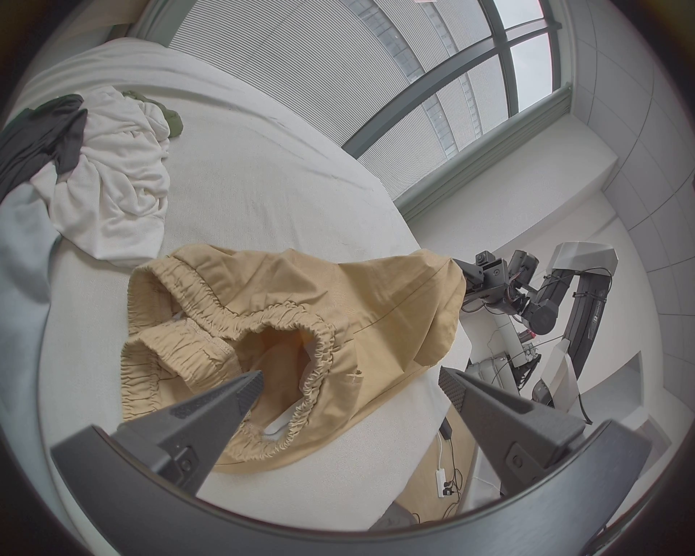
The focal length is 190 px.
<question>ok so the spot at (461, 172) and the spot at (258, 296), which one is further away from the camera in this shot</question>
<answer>spot at (461, 172)</answer>
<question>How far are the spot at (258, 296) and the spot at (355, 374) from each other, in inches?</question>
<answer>4.1</answer>
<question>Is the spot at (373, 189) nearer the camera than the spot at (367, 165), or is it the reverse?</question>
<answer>spot at (373, 189)</answer>
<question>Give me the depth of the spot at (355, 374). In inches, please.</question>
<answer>5.6</answer>
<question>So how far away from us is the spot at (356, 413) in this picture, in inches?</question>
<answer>7.7</answer>
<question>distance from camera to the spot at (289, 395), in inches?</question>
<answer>5.8</answer>
